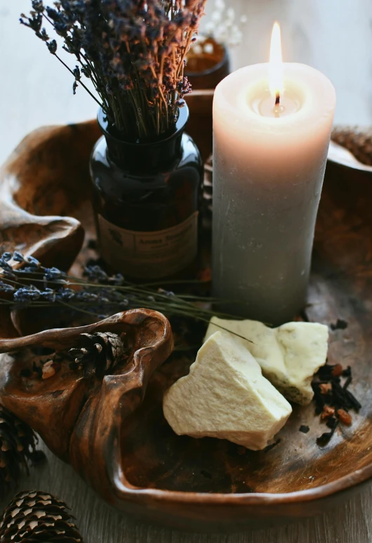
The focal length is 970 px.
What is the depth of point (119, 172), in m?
0.575
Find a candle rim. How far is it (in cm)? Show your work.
Pixel: (269, 122)
Edge pixels: (213, 102), (335, 95)
Size in pixels = √((335 − 213)² + (102 − 95)²) = 122 px
Physical size ≈ 6.7 cm
Depth = focal length × physical size / size in pixels = 970 × 6.7 / 122 = 53.3 cm
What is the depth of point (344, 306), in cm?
63.4
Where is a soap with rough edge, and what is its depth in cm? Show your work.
Pixel: (226, 397)
Edge pixels: (181, 378), (285, 422)
Size in pixels = √((285 − 181)² + (422 − 378)²) = 113 px
Physical size ≈ 6.4 cm
Depth = focal length × physical size / size in pixels = 970 × 6.4 / 113 = 54.9 cm
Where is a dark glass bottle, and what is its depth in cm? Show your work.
Pixel: (147, 202)
Edge pixels: (147, 143), (149, 278)
Size in pixels = √((149 − 147)² + (278 − 143)²) = 135 px
Physical size ≈ 8.2 cm
Depth = focal length × physical size / size in pixels = 970 × 8.2 / 135 = 58.9 cm
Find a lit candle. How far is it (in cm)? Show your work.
Pixel: (267, 183)
Edge pixels: (257, 318), (278, 25)
Size in pixels = √((278 − 257)² + (318 − 25)²) = 294 px
Physical size ≈ 16.5 cm
Depth = focal length × physical size / size in pixels = 970 × 16.5 / 294 = 54.4 cm
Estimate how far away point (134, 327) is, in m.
0.536
